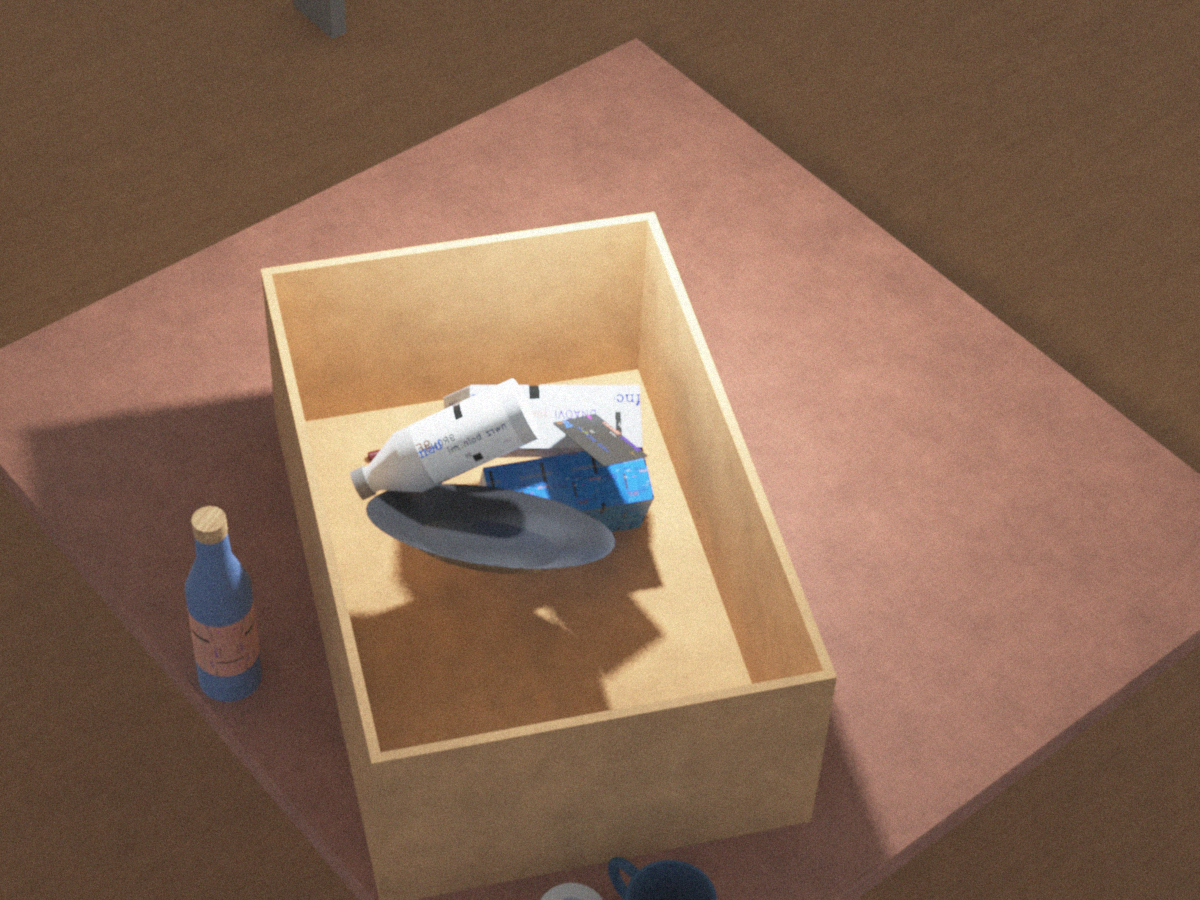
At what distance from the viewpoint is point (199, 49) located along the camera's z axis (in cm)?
409.8

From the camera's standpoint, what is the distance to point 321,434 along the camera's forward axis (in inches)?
96.87

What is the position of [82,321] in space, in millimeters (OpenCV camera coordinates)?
(-563, -140, 2565)

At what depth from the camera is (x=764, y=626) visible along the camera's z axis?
7.146 feet

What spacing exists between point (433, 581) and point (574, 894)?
0.392 m

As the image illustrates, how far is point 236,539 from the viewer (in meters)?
2.365

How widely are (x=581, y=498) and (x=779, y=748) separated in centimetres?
36.2

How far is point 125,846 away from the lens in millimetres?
3007

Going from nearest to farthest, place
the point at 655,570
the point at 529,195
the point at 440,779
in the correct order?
the point at 440,779 → the point at 655,570 → the point at 529,195

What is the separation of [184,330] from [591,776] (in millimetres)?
812

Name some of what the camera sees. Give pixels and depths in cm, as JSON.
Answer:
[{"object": "card", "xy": [600, 439], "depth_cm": 225.7}, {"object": "bottle", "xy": [221, 613], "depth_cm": 213.1}]

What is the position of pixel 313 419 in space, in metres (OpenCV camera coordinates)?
(-0.301, -0.032, 2.473)

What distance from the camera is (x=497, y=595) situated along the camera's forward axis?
2324mm

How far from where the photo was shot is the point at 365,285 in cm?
235.0

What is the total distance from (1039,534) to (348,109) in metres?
1.940

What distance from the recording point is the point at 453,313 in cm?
240.9

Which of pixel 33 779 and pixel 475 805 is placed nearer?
pixel 475 805

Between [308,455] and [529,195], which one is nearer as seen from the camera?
[308,455]
